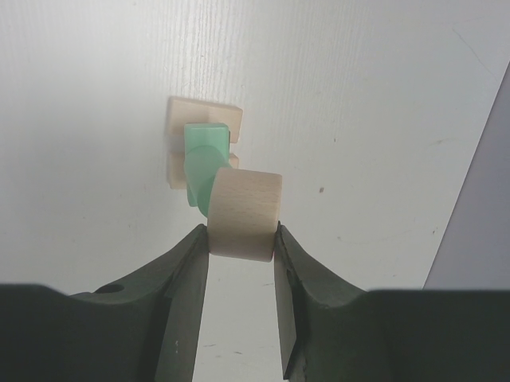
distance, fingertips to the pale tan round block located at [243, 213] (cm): 1.7
